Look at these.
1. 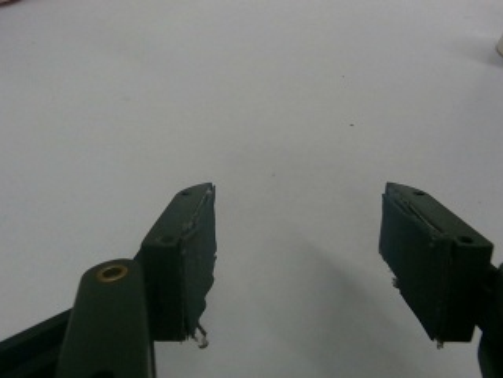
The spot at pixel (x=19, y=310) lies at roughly 0.120 m from the camera.
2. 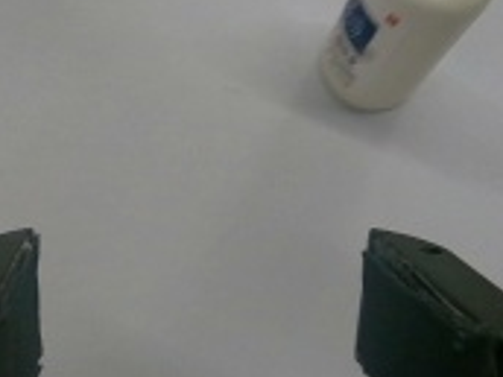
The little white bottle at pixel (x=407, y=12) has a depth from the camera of 0.165 m.
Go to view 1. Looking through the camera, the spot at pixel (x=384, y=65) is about 0.199 m away.
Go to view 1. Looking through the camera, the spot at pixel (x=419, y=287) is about 0.076 m away.
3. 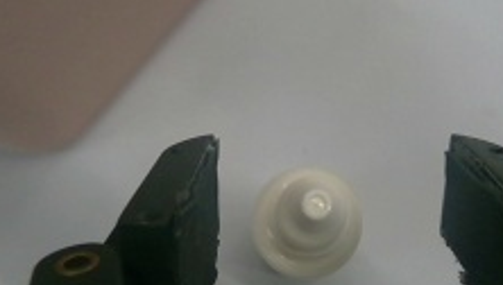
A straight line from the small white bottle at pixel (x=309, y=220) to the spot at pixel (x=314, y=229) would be 0.003 m long.
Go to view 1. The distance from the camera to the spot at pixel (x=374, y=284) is 0.121 m.
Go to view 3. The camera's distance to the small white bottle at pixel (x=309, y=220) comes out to 0.168 m.
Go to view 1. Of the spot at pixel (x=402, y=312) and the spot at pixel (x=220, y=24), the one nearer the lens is the spot at pixel (x=402, y=312).
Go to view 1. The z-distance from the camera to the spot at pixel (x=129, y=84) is 0.191 m.
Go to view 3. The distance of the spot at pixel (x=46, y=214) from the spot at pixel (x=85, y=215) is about 0.015 m.
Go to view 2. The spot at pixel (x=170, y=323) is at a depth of 0.174 m.
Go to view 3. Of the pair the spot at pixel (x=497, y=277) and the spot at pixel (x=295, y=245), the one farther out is the spot at pixel (x=295, y=245).
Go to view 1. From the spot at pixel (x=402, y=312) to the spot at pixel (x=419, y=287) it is 0.046 m.
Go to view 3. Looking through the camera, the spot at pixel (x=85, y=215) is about 0.189 m away.
